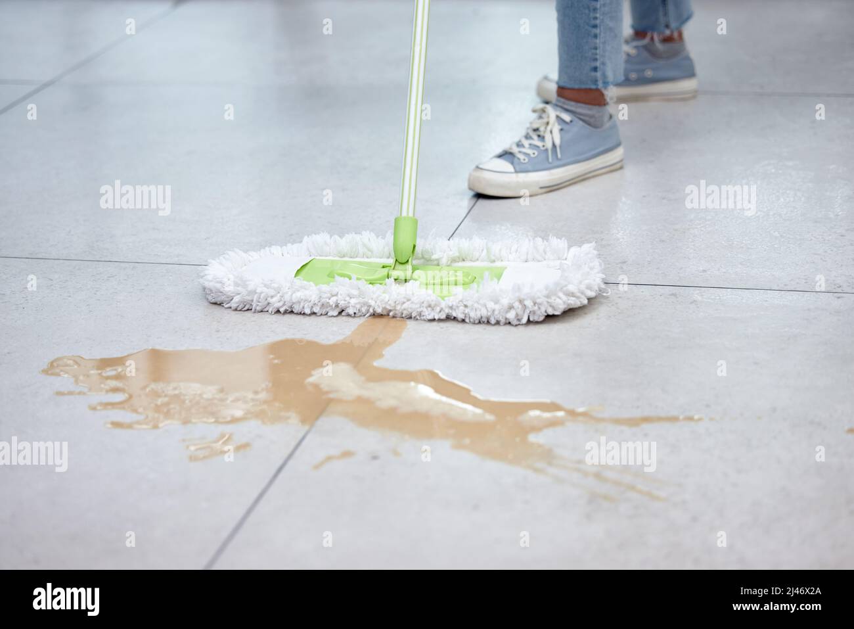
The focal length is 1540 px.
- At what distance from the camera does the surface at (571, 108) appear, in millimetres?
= 2388
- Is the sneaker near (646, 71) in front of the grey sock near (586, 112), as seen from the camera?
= no
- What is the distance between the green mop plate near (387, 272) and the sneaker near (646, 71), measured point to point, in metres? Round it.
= 0.99
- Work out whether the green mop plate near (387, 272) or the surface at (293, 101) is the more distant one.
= surface at (293, 101)
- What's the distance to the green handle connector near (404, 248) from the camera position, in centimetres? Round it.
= 197
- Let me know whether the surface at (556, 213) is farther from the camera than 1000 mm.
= yes
